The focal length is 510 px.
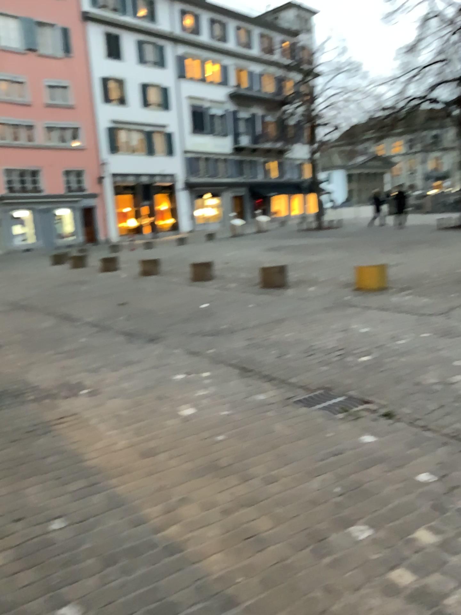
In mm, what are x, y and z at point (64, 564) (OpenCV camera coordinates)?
(-684, 1095, 2133)

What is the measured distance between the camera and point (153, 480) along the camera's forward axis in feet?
9.22

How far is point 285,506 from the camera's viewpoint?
2471 millimetres

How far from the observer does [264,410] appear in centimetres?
377

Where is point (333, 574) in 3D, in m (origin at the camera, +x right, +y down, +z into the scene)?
(0.40, 1.05, 1.98)

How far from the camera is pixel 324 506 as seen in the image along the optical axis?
8.05 feet

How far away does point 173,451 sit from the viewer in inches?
124

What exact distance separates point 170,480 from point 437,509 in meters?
1.35

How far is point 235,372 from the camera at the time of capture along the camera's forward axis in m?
4.72

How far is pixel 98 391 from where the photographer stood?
4.30 meters

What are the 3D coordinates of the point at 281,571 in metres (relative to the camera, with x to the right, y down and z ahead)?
(0.20, 1.06, 2.01)

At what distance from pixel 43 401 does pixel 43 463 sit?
3.73 ft

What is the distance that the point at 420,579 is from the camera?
193 cm

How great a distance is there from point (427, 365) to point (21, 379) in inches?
142

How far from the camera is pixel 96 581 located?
2004 mm

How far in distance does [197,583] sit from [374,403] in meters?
2.20

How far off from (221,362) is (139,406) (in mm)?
1188
